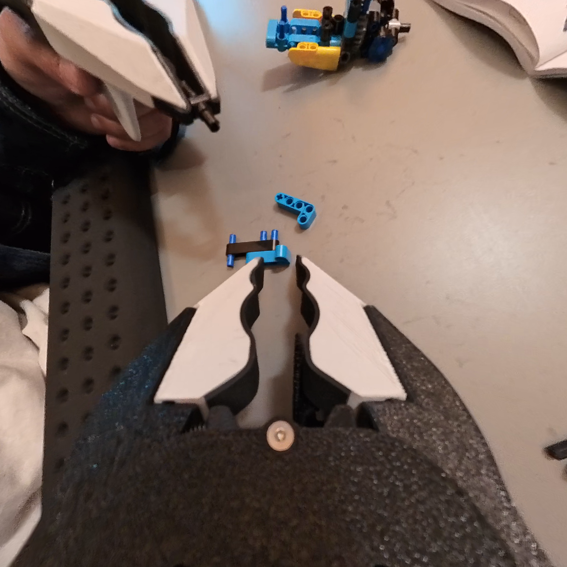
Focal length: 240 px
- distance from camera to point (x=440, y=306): 127 mm
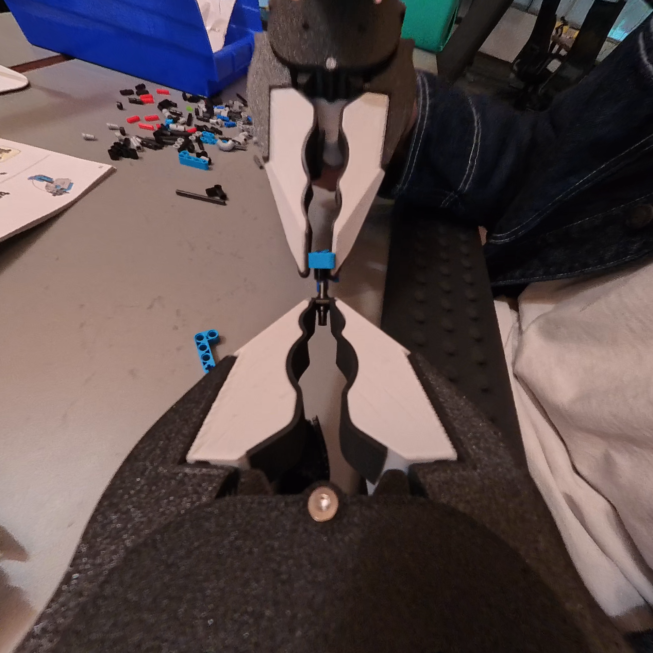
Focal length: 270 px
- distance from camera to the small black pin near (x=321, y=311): 144 mm
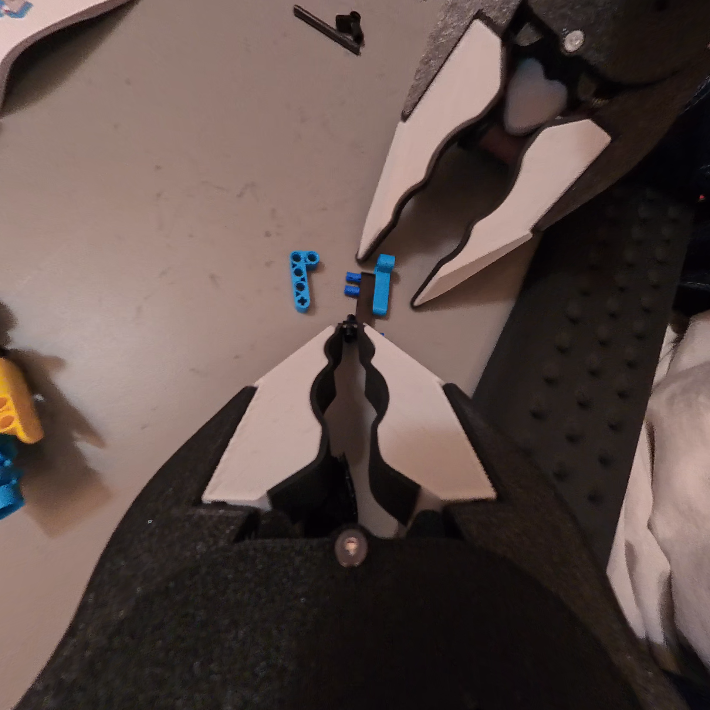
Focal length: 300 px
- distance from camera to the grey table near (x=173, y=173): 156 mm
